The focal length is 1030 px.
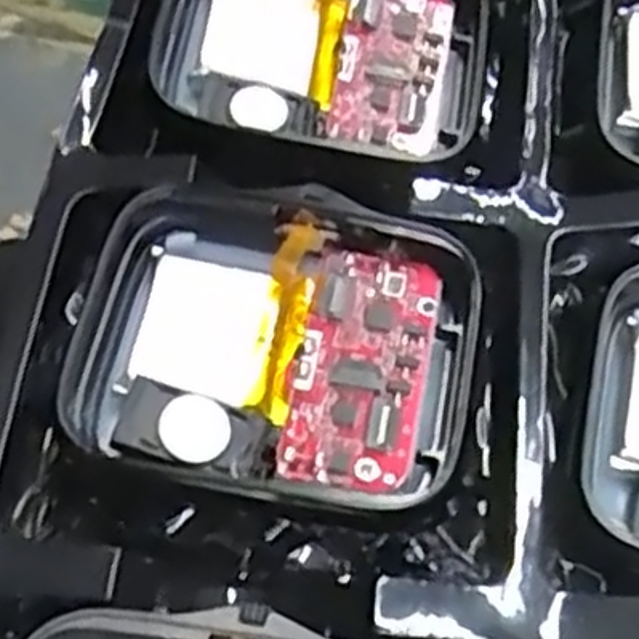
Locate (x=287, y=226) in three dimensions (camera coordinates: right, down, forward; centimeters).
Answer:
(-0.3, -1.1, 12.3)

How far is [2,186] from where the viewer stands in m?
1.03

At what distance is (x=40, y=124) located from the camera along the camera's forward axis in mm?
1051

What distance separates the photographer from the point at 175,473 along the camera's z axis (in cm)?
10.6

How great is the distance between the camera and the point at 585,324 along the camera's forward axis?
12.3cm

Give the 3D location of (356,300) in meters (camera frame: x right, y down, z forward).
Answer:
(0.004, -0.002, 0.120)

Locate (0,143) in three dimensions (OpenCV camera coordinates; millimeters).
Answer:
(-303, -167, 1046)

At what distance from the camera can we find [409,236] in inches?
4.80

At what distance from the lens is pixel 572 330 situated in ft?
0.41

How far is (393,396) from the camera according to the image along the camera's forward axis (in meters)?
0.11

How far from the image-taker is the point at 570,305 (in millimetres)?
125

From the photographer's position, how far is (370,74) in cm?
14.1
